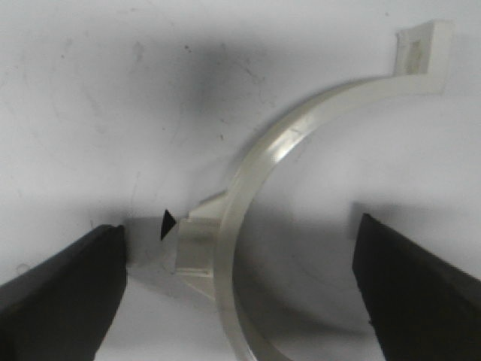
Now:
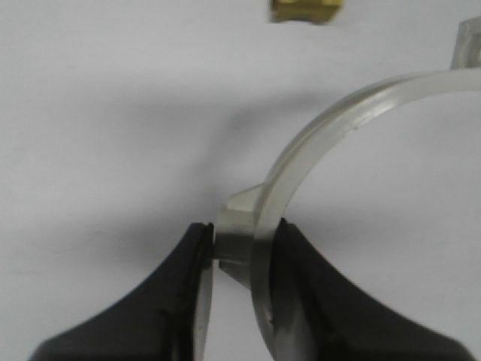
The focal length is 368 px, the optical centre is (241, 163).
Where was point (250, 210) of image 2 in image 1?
moved
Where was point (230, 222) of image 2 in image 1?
moved
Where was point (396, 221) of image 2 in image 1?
out of view
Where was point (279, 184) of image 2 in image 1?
moved
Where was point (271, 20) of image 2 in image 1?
out of view
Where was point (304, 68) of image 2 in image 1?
out of view
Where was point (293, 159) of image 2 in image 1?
moved
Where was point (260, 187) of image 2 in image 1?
moved
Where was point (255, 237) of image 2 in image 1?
moved
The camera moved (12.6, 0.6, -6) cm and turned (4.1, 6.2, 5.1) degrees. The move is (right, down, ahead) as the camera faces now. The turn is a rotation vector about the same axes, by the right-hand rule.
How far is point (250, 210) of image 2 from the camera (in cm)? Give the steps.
Match in image 1: it moved, so can't triangulate
Depth by eye ≈ 12.8 cm
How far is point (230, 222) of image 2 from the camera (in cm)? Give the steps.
Match in image 1: it moved, so can't triangulate
Depth by eye ≈ 12.4 cm
